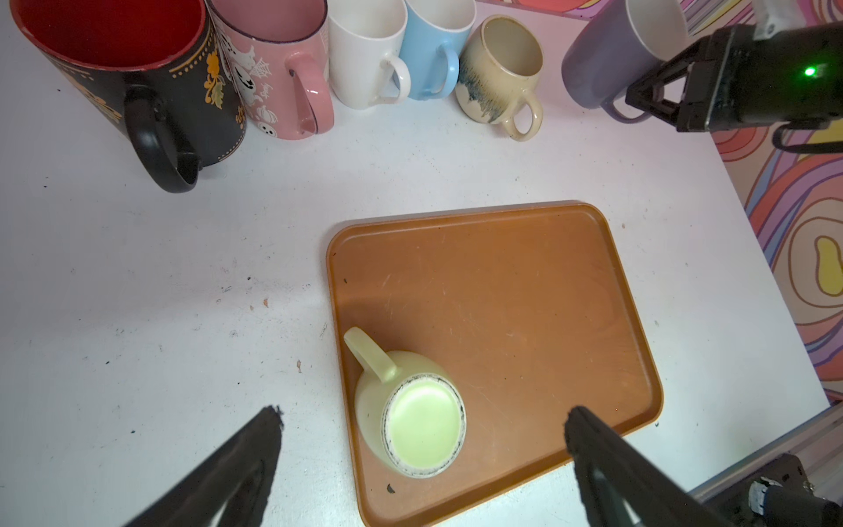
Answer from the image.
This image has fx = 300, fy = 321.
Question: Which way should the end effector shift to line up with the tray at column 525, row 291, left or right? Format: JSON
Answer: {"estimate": "right"}

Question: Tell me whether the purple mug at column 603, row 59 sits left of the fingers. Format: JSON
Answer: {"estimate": false}

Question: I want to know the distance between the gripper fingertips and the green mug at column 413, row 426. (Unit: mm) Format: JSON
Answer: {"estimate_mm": 107}

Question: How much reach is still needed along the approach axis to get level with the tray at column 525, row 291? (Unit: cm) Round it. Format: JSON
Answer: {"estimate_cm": 24}

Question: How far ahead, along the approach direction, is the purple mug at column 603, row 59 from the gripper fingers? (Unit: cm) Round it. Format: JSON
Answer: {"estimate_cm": 30}

